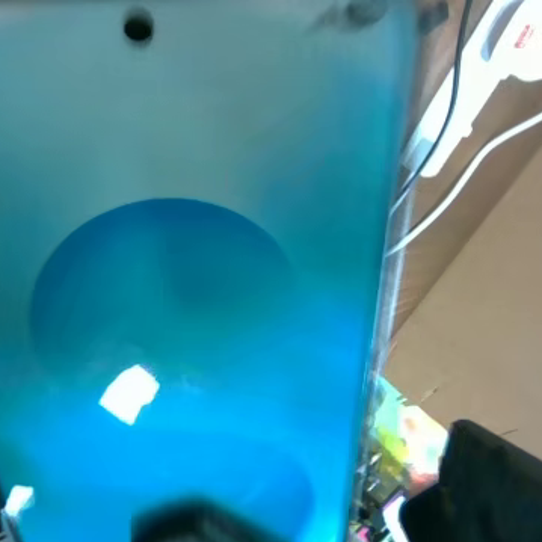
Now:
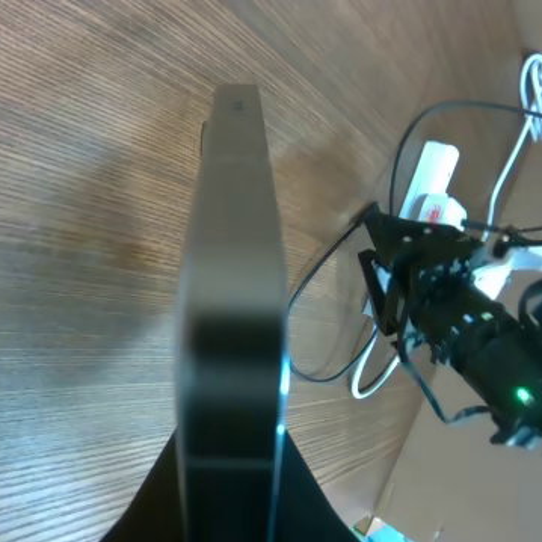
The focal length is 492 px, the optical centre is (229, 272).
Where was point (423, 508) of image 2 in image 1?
[422, 368]
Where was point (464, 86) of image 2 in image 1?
out of view
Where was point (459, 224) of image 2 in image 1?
out of view
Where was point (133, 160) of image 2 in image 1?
out of view
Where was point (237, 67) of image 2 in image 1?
out of view
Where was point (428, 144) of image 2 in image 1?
out of view
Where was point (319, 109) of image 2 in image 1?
out of view
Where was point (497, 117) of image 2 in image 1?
out of view
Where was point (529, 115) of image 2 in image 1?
out of view
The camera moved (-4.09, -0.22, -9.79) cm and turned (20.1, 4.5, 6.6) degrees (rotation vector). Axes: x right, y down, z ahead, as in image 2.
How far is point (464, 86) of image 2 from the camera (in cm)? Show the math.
In image 1: out of view, so can't triangulate
Estimated depth ≈ 55.3 cm
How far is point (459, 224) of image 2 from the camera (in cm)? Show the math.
In image 1: out of view, so can't triangulate
Estimated depth ≈ 51.9 cm
